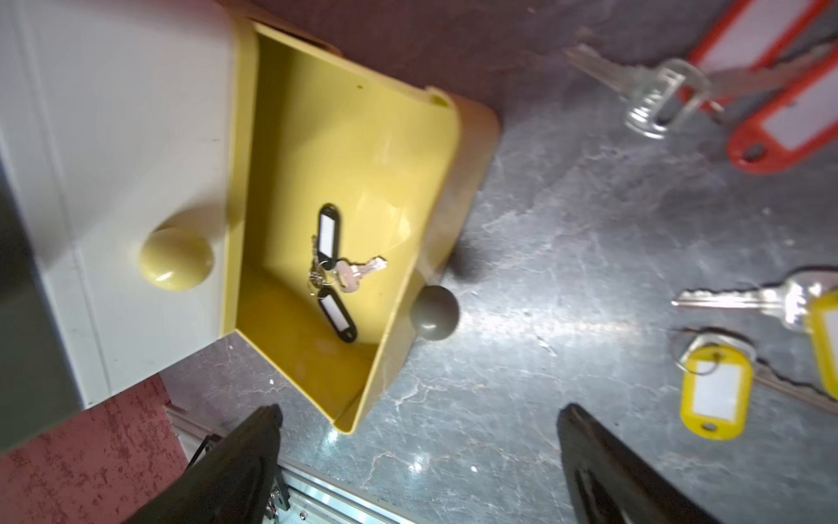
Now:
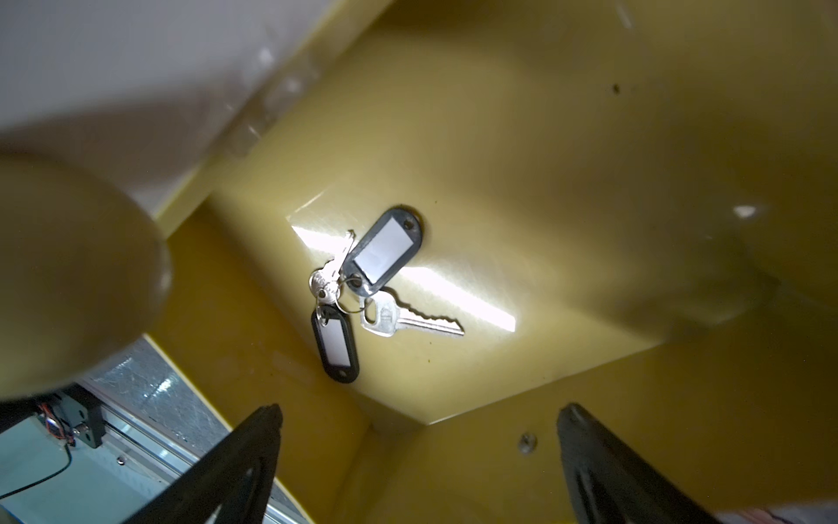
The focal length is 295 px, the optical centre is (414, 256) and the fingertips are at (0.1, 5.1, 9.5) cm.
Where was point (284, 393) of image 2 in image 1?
[329, 369]
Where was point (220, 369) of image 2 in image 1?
[300, 369]
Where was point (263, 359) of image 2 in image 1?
[313, 349]
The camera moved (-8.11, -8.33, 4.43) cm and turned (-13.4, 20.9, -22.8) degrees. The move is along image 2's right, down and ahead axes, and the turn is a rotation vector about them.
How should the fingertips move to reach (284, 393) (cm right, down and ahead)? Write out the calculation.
Same point in image 1: (329, 369)
Lens distortion: small
Corrected for the turn = (329, 369) rotated by (13.4, -20.9, 22.8) degrees = (170, 241)
Disparity in y = 241 - 393 = -152 px
Pixels from centre = 241 - 256 = -15 px
Depth = (focal length × move down - pixels from centre × move ahead) / disparity = (295 × (-8.33) - (-15) × 4.43) / (-152) = (-2457.35 - (-66.45)) / (-152) = -2390.9 / (-152) = 15.7 cm
Right of the camera ≈ -6.9 cm
Down from the camera ≈ 6.8 cm
From the fingertips = (right, down, depth) - fingertips = (-6.9, 6.8, 15.7) - (0.1, 5.1, 9.5) = (-7.0, 1.7, 6.2) cm
Is that point where the fingertips would close? no
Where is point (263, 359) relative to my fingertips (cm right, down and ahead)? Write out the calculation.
Same point in image 1: (313, 349)
Lens distortion: small
Corrected for the turn = (313, 349) rotated by (13.4, -20.9, 22.8) degrees = (154, 212)
Disparity in y = 212 - 359 = -147 px
Pixels from centre = 212 - 256 = -44 px
Depth = (focal length × move down - pixels from centre × move ahead) / disparity = (295 × (-8.33) - (-44) × 4.43) / (-147) = (-2457.35 - (-194.92)) / (-147) = -2262.43 / (-147) = 15.4 cm
Right of the camera ≈ -7.9 cm
Down from the camera ≈ 5.0 cm
From the fingertips = (right, down, depth) - fingertips = (-7.9, 5.0, 15.4) - (0.1, 5.1, 9.5) = (-8.0, -0.1, 5.9) cm
Is that point where the fingertips would close? no
